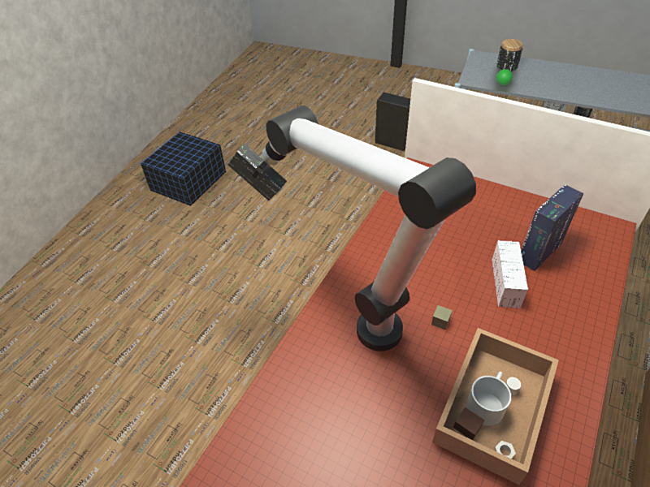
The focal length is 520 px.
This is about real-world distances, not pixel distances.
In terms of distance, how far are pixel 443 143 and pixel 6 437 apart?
1993mm

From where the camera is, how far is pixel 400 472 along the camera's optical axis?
1152mm

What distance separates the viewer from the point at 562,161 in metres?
1.648

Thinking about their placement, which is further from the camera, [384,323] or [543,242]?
[543,242]

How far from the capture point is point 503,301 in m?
1.435

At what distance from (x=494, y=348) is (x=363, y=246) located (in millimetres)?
509

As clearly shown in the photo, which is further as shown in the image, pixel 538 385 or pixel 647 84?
pixel 647 84

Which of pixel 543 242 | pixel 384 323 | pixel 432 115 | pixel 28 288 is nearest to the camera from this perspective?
pixel 384 323

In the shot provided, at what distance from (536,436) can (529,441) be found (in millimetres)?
20

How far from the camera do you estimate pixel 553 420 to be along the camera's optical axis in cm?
122.3

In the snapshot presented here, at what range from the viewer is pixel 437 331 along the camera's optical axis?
1.404 meters

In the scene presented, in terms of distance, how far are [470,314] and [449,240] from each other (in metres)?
0.286

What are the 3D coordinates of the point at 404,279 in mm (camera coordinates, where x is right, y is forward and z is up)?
(175, 1139, -80)

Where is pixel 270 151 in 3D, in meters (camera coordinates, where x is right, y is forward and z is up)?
(-0.144, 1.380, 0.246)

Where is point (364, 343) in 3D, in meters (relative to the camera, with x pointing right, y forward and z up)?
(0.104, 1.369, -0.266)

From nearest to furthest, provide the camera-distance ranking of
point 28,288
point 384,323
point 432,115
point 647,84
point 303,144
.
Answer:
1. point 303,144
2. point 384,323
3. point 432,115
4. point 647,84
5. point 28,288

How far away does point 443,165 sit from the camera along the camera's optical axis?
910 millimetres

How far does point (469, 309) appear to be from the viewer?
145.1 cm

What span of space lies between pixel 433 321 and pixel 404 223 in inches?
19.32

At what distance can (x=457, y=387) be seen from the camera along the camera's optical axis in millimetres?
1208

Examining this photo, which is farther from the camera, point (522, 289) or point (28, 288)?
point (28, 288)

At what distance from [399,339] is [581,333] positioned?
492 millimetres

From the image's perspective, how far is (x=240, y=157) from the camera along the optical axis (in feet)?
4.865
